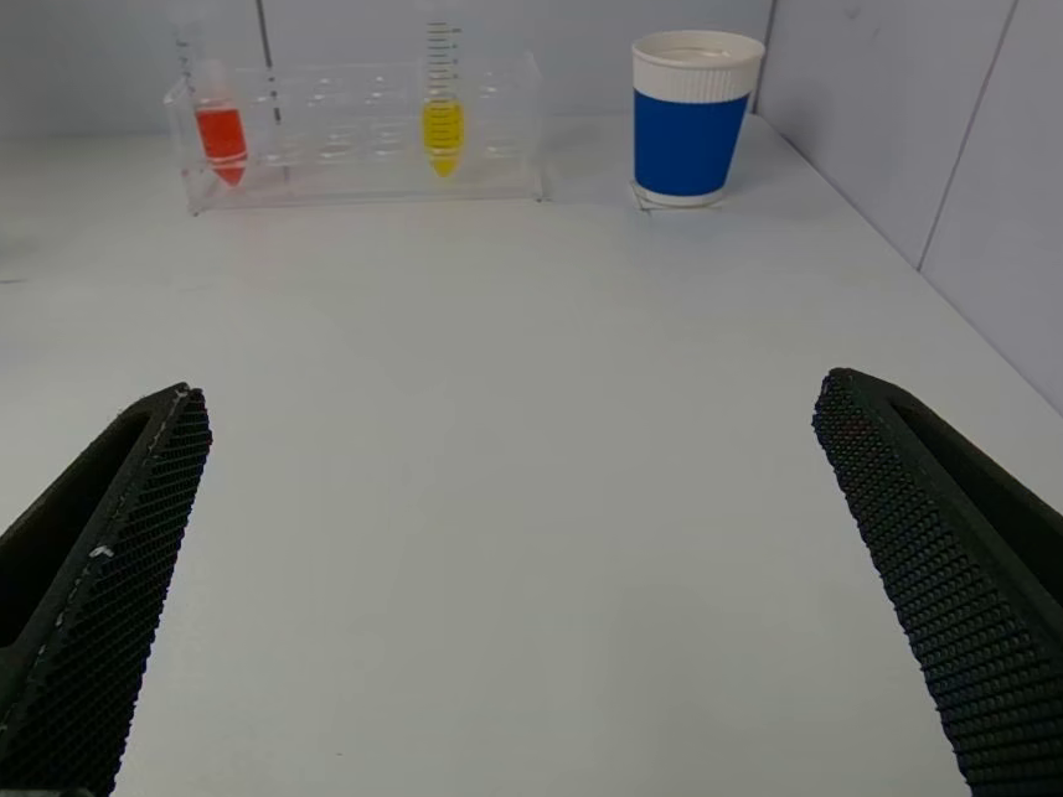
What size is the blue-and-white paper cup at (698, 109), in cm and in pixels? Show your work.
Physical size ≈ 10.7 cm
Edges: (698, 30), (698, 205)
Size in pixels = 205 - 30 = 175 px
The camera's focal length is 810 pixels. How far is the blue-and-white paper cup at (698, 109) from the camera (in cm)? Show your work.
Depth = focal length · physical size / size in pixels = 810 · 10.7 / 175 = 49.5 cm
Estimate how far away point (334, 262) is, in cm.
47.3
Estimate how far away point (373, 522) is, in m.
0.303
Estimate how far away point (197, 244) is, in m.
0.499
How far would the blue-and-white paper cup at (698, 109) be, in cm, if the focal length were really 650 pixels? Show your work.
Depth = focal length · physical size / size in pixels = 650 · 10.7 / 175 = 39.7 cm
